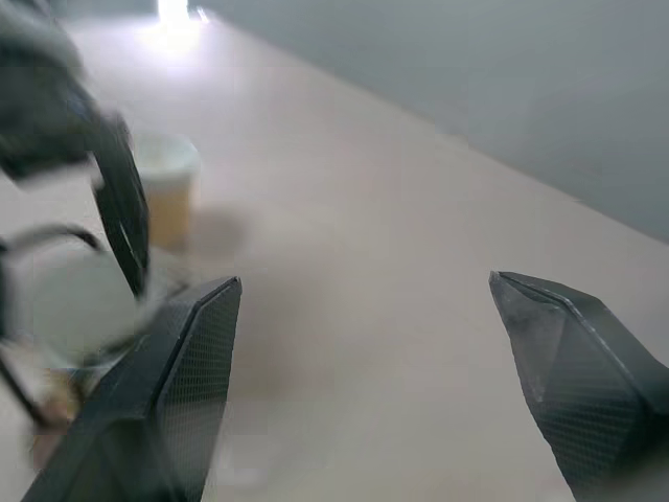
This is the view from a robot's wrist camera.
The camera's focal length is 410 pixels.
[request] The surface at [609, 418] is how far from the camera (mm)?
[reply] approximately 63 mm
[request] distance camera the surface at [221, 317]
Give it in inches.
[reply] approximately 3.4 in
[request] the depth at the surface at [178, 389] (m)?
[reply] approximately 0.064 m
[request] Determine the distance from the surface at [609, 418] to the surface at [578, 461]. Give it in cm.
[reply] approximately 1.3 cm
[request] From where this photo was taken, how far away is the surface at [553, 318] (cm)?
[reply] approximately 7.6 cm
